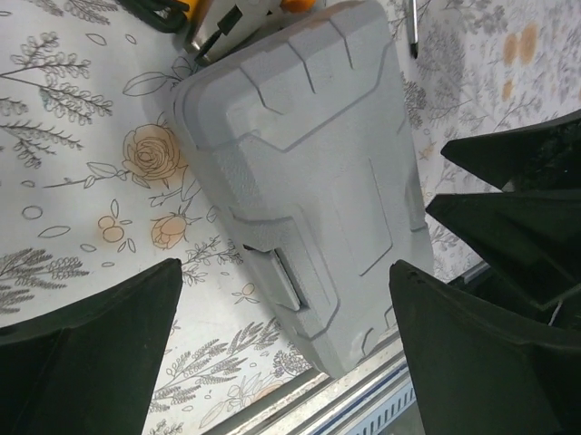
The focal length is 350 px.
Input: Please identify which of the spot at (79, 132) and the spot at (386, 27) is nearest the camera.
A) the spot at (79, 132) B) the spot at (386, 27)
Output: A) the spot at (79, 132)
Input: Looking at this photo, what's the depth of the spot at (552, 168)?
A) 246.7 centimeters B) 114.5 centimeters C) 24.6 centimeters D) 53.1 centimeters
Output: C) 24.6 centimeters
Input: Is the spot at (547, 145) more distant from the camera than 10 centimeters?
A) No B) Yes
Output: B) Yes
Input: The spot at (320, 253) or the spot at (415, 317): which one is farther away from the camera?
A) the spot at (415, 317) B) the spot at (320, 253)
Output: B) the spot at (320, 253)
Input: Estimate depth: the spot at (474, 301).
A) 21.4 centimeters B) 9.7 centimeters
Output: B) 9.7 centimeters
